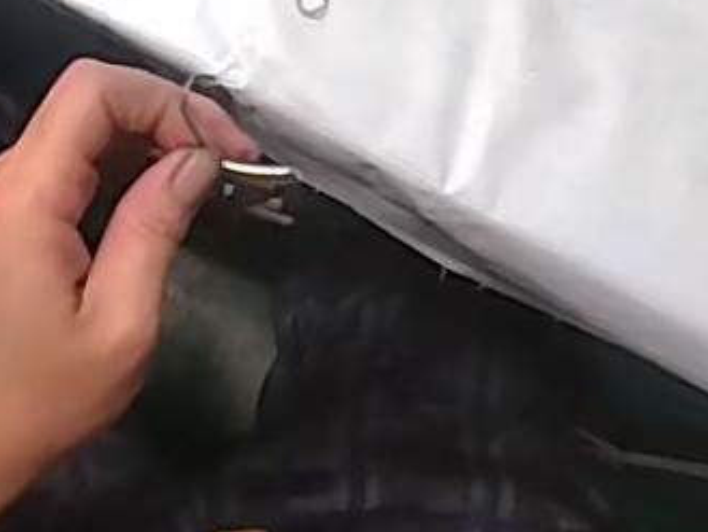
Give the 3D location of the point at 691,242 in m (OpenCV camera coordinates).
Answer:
(0.123, -0.009, 0.453)

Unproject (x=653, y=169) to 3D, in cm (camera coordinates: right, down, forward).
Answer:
(11.1, -3.7, 45.6)

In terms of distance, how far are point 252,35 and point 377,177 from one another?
0.232ft

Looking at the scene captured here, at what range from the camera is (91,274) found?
31.8 centimetres

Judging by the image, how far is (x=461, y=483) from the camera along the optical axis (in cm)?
53.1

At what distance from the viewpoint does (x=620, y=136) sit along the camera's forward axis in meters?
0.46

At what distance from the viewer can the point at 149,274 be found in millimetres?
321

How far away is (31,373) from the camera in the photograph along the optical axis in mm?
306

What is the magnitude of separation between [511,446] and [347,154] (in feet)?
0.60

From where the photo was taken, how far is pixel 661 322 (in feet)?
1.48

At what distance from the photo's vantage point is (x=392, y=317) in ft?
2.08

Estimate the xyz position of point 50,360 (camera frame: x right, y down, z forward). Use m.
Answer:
(-0.077, 0.024, 0.306)

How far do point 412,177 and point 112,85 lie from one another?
159 millimetres

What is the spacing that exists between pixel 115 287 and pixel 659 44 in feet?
0.81

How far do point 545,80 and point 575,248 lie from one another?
6.4 cm

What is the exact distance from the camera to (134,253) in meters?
0.32

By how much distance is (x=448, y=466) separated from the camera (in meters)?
0.54

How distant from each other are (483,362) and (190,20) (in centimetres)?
24.1
